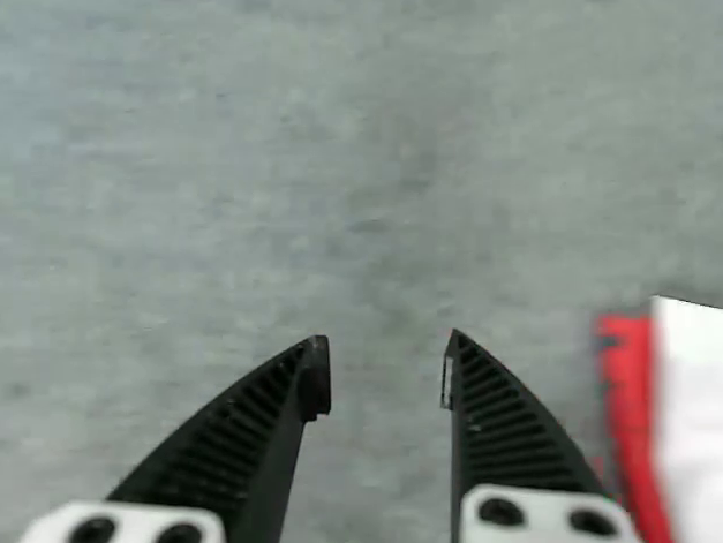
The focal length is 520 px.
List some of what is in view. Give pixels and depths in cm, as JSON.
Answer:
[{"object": "white shirt", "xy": [699, 422], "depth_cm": 25.5}, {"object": "red shirt", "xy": [622, 412], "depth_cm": 26.7}]

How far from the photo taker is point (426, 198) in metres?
0.277

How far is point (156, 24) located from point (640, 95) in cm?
27.0

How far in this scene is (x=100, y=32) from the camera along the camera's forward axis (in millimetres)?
264

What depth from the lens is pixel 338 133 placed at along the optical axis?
0.902ft

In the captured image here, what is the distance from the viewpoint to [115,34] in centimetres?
26.5

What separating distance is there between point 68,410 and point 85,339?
0.108 feet

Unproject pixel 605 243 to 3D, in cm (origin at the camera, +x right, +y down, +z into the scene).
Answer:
(13.3, -1.5, 28.9)

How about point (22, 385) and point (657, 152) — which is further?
point (657, 152)

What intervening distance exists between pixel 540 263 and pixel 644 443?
0.100 metres

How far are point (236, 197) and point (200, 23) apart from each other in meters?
0.096

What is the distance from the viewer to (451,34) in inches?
11.56

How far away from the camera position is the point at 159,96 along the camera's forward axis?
0.264 meters

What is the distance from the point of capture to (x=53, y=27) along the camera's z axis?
10.29 inches

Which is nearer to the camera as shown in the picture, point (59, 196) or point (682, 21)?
point (59, 196)

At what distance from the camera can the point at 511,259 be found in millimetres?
279

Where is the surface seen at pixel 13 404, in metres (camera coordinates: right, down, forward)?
(-0.159, 0.060, 0.236)
